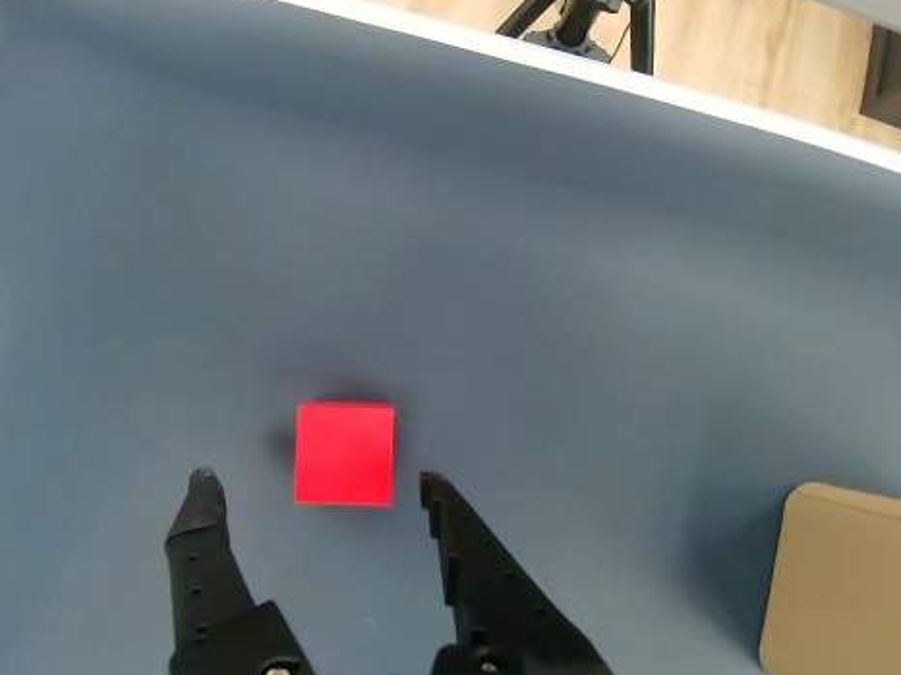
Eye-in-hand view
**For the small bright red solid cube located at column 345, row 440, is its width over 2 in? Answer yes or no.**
No.

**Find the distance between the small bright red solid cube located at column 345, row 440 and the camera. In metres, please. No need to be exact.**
0.15 m.

